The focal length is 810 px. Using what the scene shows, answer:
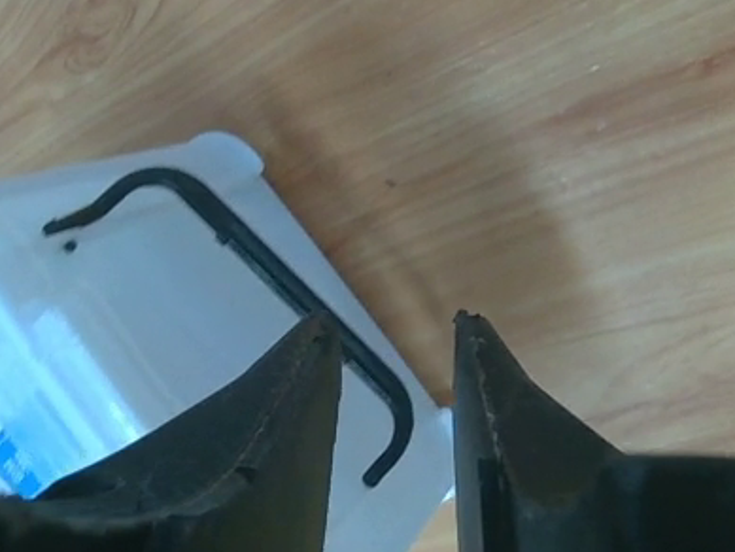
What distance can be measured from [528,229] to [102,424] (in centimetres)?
13.5

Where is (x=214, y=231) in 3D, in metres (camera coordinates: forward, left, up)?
(0.236, 0.043, 0.013)

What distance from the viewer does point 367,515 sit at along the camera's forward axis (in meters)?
0.228

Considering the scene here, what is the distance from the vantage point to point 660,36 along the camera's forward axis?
21.3 cm

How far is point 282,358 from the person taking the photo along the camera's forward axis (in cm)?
12.0

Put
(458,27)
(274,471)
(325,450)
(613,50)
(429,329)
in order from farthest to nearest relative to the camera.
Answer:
(429,329) > (458,27) > (613,50) > (325,450) > (274,471)

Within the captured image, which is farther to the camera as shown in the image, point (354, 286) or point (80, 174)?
point (354, 286)

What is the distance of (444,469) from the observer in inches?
10.26

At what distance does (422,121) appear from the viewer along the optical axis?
25.6cm

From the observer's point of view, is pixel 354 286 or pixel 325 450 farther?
pixel 354 286

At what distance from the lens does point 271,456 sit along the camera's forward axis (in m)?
0.092

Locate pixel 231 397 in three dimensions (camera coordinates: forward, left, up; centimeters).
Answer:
(10.3, 1.7, -1.5)

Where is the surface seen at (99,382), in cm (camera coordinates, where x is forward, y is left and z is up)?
(18.3, 5.8, -2.3)

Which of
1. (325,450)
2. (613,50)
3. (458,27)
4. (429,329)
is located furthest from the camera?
(429,329)

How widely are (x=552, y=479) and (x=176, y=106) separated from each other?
0.260m

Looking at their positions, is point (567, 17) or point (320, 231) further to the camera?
point (320, 231)

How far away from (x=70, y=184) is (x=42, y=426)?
2.67 inches

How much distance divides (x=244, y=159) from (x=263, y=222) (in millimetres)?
25

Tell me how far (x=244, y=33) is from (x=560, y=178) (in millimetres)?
121

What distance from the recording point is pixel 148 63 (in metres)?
0.305

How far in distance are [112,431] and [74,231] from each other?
0.188 feet

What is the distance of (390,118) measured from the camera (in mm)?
262

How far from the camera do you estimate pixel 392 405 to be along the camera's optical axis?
238 mm
